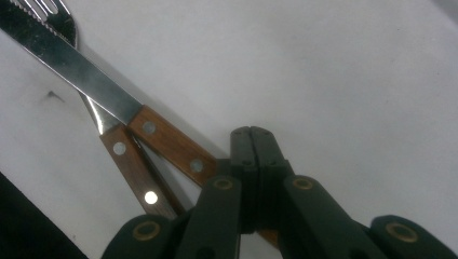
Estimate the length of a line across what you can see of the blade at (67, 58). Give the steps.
True size ≈ 1.3 cm
Endpoints: (56, 72), (74, 50)
Apparent size = sqrt((74 - 56)^2 + (72 - 50)^2) = 28 px
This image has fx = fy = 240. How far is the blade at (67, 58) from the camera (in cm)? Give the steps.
Depth = focal length * true size / apparent size = 240 * 1.3 / 28 = 11.1 cm
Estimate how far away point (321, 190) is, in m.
0.07
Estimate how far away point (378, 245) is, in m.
0.05
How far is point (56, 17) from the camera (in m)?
0.12
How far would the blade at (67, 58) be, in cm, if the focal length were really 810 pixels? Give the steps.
Depth = focal length * true size / apparent size = 810 * 1.3 / 28 = 37.6 cm
